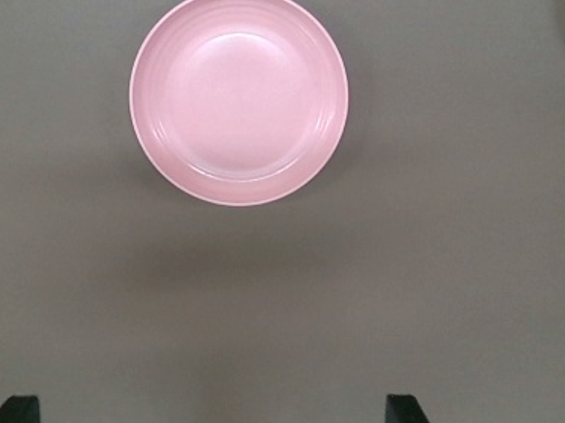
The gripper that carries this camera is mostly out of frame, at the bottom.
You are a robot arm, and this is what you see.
Prompt: How far does the arm still need to advance before the fingertips are even with the pink plate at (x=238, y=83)? Tell me briefly.
Response: Something like 0.392 m.

